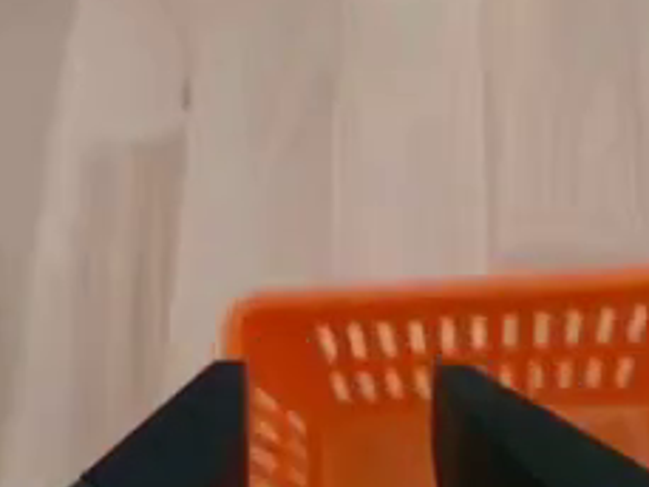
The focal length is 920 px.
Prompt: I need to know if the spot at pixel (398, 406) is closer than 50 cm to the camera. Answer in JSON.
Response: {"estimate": true}

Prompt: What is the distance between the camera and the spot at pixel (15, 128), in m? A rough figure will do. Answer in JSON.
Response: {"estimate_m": 0.32}

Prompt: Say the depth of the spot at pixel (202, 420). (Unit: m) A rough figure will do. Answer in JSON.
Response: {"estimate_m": 0.09}

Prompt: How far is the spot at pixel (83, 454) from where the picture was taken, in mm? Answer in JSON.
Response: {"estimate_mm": 262}

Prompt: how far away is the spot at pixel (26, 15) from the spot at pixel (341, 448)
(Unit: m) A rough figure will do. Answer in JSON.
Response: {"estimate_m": 0.21}

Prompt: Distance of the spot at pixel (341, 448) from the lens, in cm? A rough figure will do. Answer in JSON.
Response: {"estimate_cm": 25}

